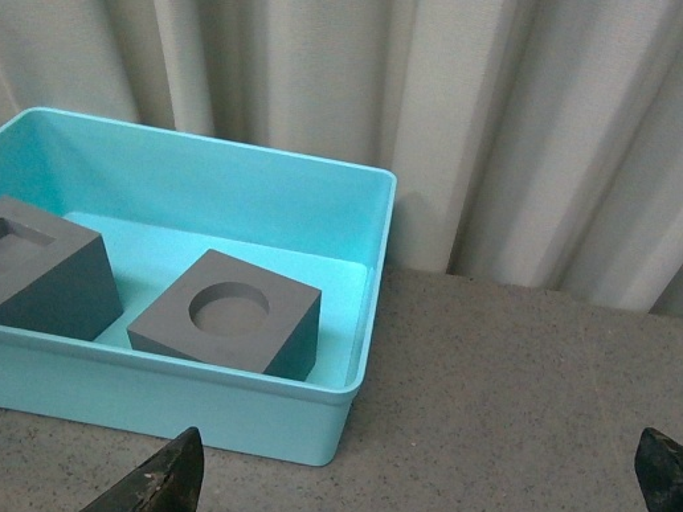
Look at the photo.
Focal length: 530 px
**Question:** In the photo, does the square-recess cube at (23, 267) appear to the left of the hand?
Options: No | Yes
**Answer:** Yes

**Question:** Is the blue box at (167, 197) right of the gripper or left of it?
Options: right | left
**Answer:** left

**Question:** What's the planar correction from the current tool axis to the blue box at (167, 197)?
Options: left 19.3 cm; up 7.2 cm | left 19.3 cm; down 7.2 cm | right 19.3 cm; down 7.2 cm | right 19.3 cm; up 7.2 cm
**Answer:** left 19.3 cm; down 7.2 cm

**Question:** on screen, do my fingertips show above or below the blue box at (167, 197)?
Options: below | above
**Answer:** below

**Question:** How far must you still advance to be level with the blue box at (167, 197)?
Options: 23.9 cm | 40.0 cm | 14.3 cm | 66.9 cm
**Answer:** 40.0 cm

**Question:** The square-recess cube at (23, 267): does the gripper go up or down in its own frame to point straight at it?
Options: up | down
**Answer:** down

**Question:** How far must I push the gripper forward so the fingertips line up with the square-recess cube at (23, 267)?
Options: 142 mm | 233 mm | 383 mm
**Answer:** 233 mm

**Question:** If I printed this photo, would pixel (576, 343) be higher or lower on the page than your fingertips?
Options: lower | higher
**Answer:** higher

